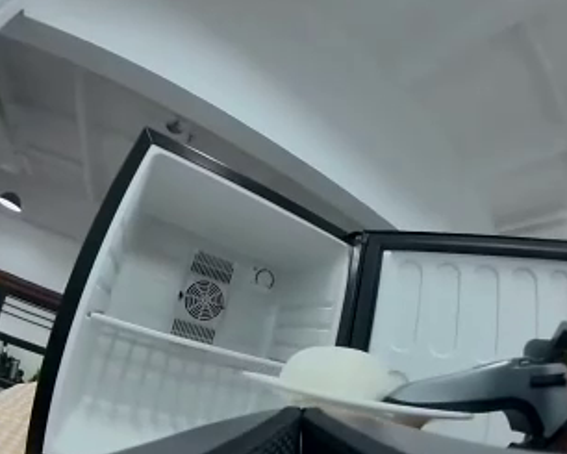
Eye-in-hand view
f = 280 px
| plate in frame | Y |
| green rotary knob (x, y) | green rotary knob not visible |
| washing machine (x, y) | washing machine not visible |
